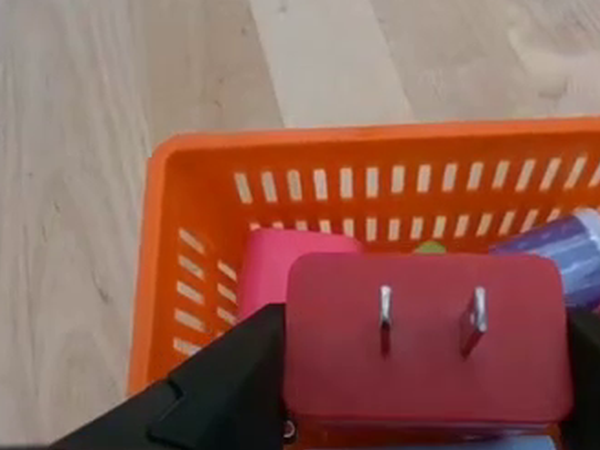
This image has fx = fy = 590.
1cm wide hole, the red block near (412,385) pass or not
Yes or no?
no
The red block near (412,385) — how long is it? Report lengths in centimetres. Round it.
4
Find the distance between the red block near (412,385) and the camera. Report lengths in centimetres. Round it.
9
